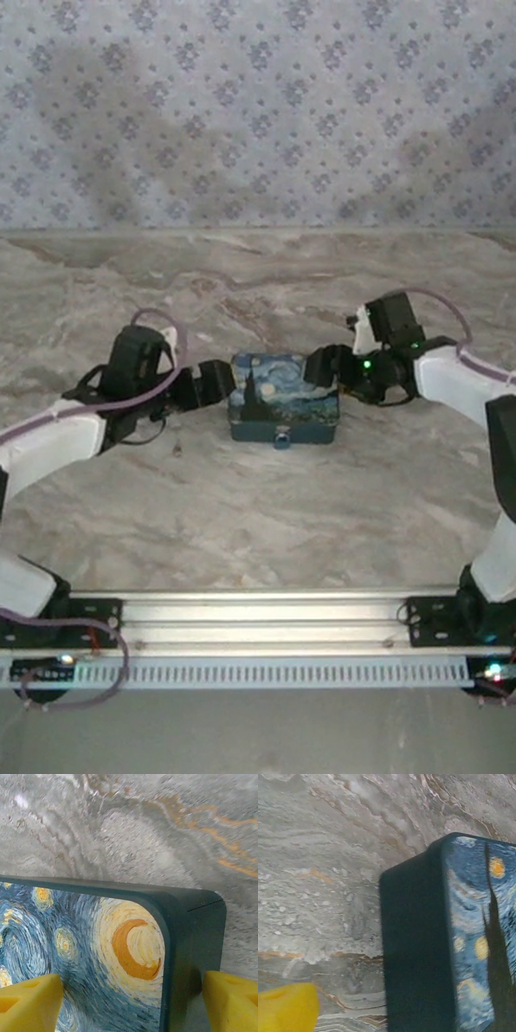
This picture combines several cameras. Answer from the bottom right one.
- Tell me how much farther the gripper must advance to line up with the painted box near <503, 952>. Answer in inches.
- about 2.0 inches
- Is the painted box near <503, 952> sitting left or right of the fingertips?
- right
